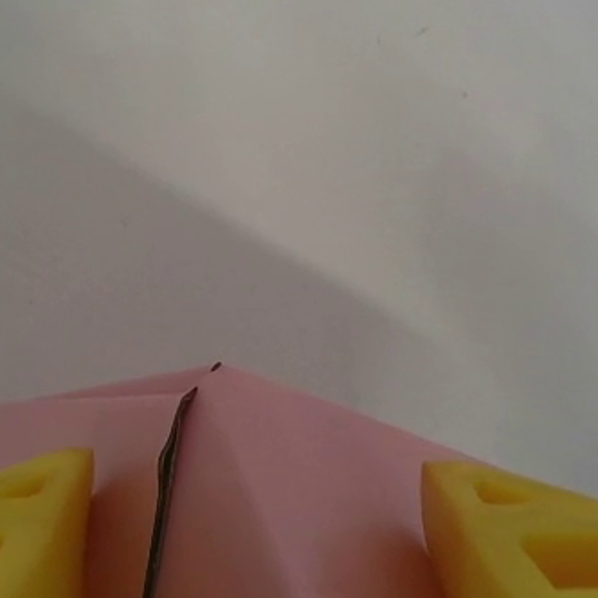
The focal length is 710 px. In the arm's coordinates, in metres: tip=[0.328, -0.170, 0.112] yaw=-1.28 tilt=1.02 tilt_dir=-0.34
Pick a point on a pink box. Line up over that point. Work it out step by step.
Pink box: pixel (265, 516)
Spot straight below the gripper: (272, 488)
Gap right in the image ≈ -0.002 m
Gap up in the image ≈ -0.004 m
Image right, in the arm's axes = (cos(yaw), sin(yaw)) = (cos(-1.28), sin(-1.28)) = (0.287, -0.958)
Image up, in the arm's axes = (-sin(yaw), cos(yaw)) = (0.958, 0.287)
Move = gap right × image right + gap up × image up = -0.002 × (0.287, -0.958) + (-0.004) × (0.958, 0.287) = (-0.004, 0.001) m
New position = tip + move = (0.328, -0.170) + (-0.004, 0.001) = (0.324, -0.169) m
Length of the move = √((-0.004)² + 0.001²) = 0.004 m
Lined up already (within 0.02 m)? 0.004 < 0.02, so yes
